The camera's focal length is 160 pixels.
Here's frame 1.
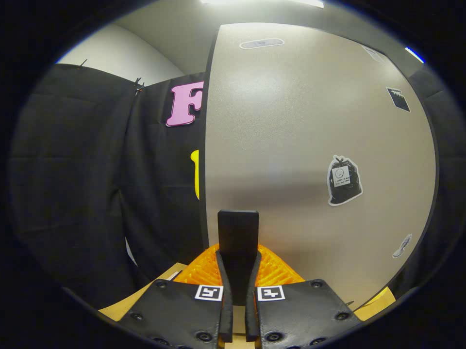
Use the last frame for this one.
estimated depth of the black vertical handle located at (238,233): 115 millimeters
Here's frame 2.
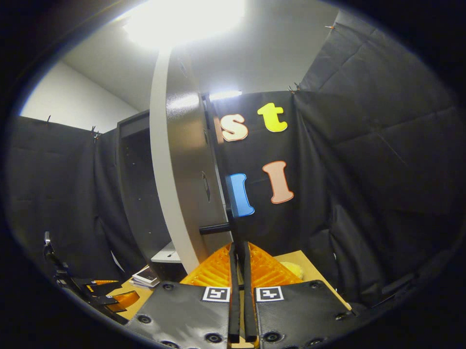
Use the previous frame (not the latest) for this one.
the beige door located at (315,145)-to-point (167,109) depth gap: 735 millimeters
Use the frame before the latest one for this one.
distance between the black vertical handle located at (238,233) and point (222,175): 65 millimeters
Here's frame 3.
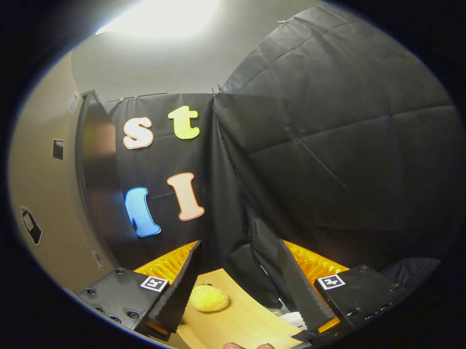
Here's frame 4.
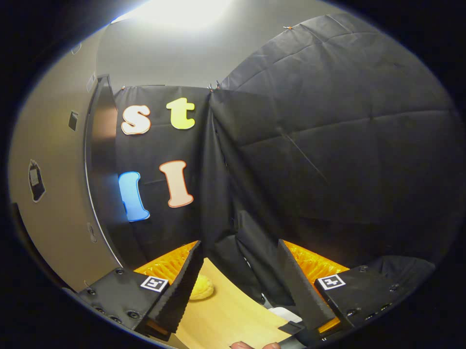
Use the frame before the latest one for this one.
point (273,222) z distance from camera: 791 millimeters
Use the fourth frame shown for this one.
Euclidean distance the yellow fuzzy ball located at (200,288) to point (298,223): 524 millimeters
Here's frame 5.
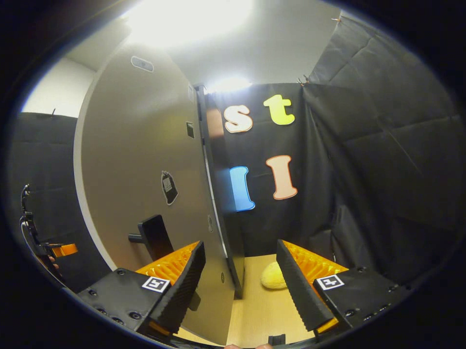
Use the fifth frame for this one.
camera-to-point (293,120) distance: 990 millimeters
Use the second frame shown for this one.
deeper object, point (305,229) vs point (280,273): point (305,229)
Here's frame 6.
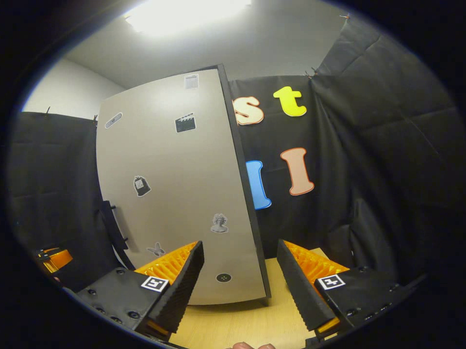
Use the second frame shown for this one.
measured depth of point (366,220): 577 millimeters
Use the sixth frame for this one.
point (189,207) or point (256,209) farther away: point (256,209)
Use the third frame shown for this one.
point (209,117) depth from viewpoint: 1064 millimeters
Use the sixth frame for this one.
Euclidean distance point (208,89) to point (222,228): 374 millimeters
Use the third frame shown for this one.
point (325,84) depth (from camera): 339 millimeters
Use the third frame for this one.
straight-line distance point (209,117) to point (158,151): 475 millimeters
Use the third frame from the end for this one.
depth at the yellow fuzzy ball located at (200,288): 442 millimeters
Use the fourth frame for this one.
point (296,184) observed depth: 565 millimeters
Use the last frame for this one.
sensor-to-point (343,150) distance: 791 millimeters
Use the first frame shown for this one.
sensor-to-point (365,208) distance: 120 millimeters
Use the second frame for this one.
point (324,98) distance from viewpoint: 682 millimeters
